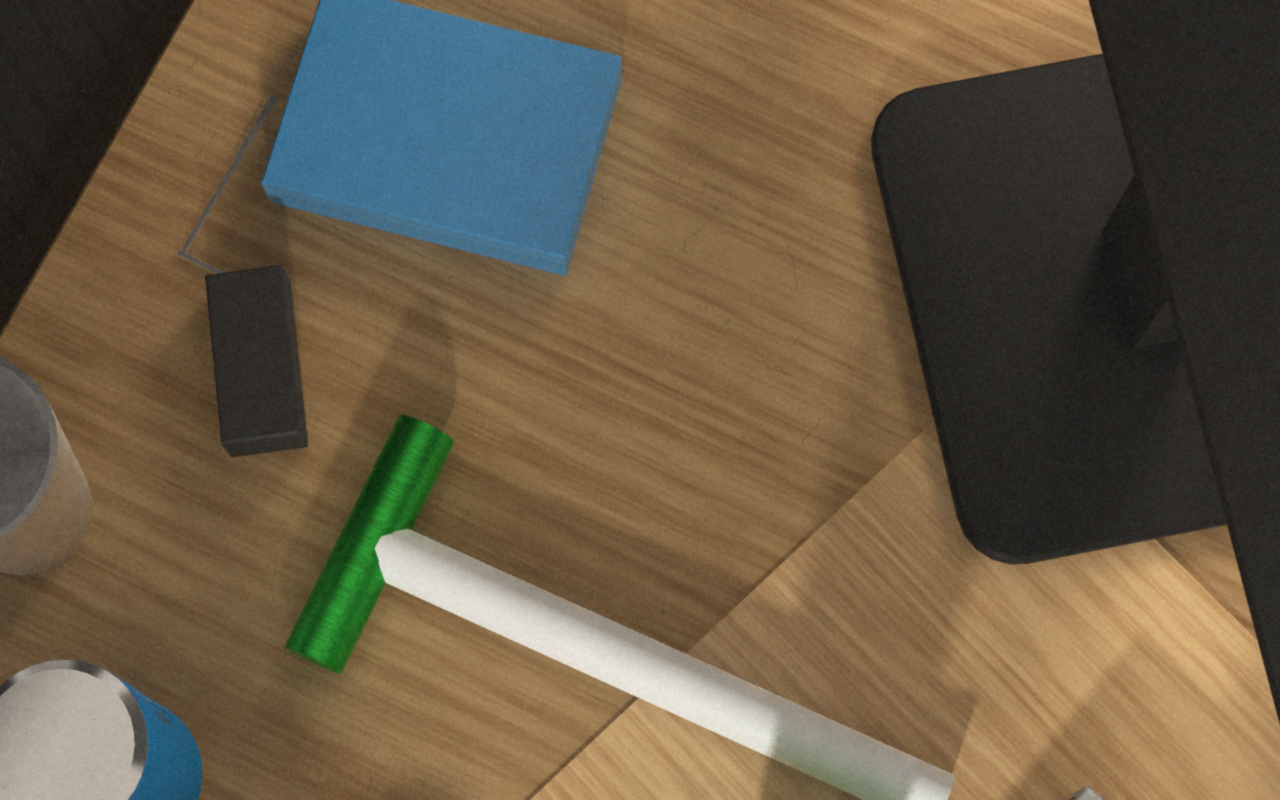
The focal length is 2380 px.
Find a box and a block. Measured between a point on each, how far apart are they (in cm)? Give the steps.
Box: at (444, 130), depth ≈ 104.6 cm
Block: at (256, 361), depth ≈ 102.1 cm
Offset in the image plane ≈ 12.9 cm
Depth offset = 104.6 - 102.1 = 2.5 cm
Distance = sqrt(offset in the image plane^2 + depth offset^2) = sqrt(12.9^2 + 2.5^2) = 13.1 cm
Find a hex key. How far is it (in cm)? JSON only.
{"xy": [219, 191], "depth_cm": 106.6}
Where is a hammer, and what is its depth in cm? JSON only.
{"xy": [568, 632], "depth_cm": 99.1}
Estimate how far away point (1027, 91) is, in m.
1.07
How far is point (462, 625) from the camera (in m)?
1.02
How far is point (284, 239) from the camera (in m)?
1.06
